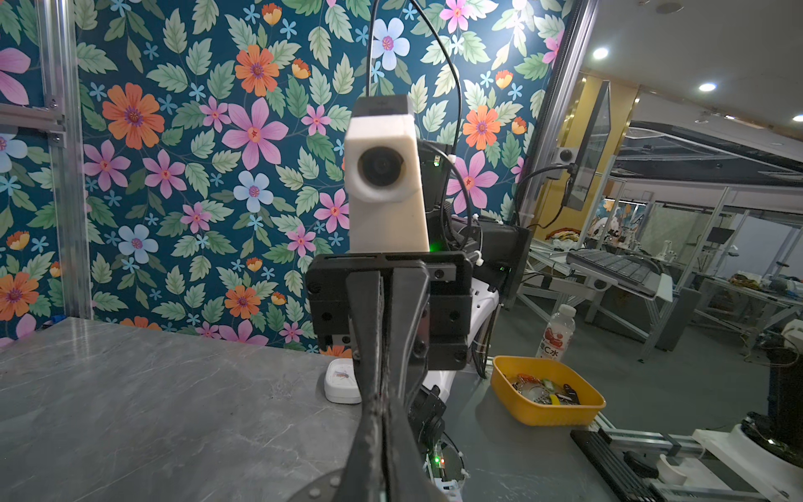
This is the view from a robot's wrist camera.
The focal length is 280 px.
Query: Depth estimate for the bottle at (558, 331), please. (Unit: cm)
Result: 79.6 centimeters
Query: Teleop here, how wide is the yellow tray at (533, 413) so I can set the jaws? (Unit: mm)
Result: 256 millimeters
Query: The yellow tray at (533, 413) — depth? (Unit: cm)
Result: 60.2 centimeters
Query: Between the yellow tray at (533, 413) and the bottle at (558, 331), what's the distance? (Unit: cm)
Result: 28.5 centimeters
